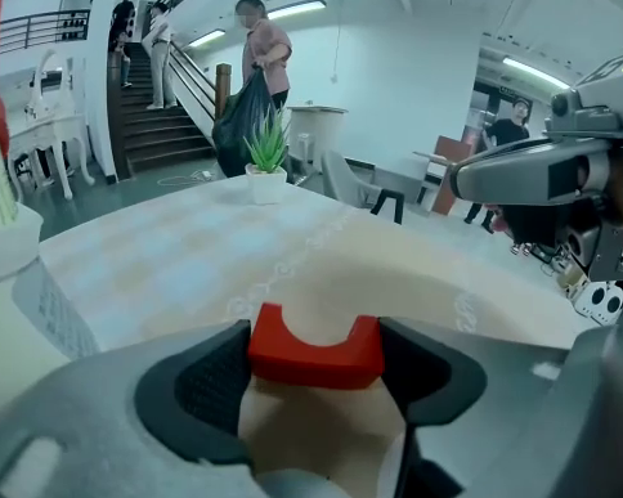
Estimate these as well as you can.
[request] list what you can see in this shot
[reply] A red arch-shaped block in the gripper, a table with a potted plant, a grey chair, a staircase, a white dressing table, several people, a black bag and another robot arm on the right.
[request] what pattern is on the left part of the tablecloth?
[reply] checkered, pale blue and beige
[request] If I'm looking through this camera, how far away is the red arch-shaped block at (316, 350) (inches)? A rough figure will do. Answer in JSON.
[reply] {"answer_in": 3}
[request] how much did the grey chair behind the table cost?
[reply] Can't tell the chair's price from a photo.
